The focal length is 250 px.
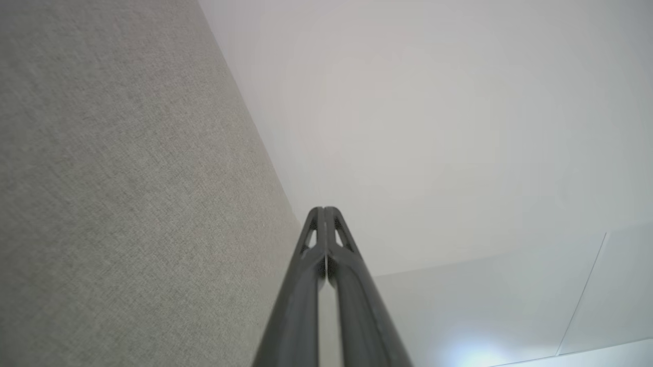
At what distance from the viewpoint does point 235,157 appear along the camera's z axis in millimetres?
321

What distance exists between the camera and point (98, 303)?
13.9cm

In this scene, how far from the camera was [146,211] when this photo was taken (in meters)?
0.18

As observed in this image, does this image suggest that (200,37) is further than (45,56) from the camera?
Yes

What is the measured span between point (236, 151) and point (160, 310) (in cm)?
20.1

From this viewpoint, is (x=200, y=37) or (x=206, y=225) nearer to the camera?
(x=206, y=225)

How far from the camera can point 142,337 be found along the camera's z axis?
15.7 centimetres

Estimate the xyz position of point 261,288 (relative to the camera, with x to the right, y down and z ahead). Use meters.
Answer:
(-0.077, 0.139, 0.296)

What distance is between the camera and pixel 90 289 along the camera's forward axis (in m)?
0.14

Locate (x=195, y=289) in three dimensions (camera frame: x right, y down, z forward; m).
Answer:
(-0.108, 0.097, 0.204)

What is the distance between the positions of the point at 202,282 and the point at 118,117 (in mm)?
145

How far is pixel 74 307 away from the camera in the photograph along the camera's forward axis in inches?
5.04

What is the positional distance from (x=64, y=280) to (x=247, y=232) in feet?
0.58

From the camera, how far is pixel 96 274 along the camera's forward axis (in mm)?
141

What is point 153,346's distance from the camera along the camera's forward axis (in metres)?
0.16

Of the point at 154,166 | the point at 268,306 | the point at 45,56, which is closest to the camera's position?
the point at 45,56

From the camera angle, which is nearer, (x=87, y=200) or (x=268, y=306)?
(x=87, y=200)

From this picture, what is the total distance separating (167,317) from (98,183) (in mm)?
104

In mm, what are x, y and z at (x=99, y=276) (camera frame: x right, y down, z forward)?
(-134, 62, 142)

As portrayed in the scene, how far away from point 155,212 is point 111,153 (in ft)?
0.17

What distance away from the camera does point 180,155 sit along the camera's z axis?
226 millimetres

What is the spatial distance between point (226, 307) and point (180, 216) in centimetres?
9.8

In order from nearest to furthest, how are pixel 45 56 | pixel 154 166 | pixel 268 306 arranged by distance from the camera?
pixel 45 56 → pixel 154 166 → pixel 268 306
